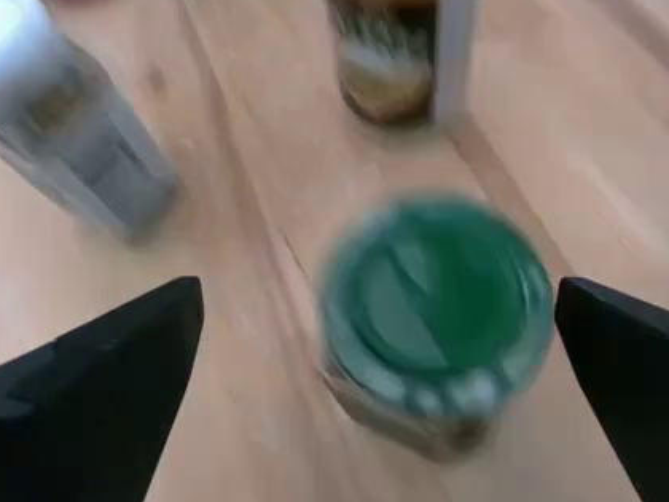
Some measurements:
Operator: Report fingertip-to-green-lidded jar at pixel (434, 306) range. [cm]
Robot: 1.5
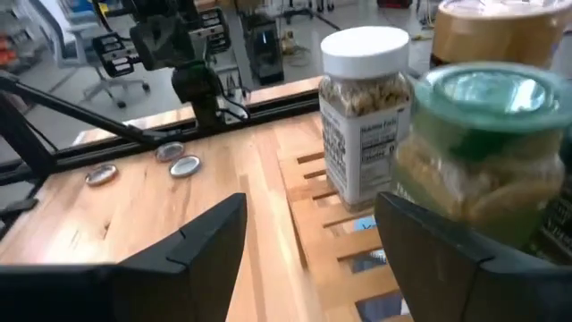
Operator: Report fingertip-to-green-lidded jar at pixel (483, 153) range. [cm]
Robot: 5.8
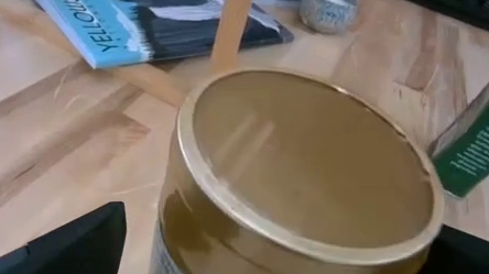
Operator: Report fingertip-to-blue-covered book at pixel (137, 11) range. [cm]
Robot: 26.5
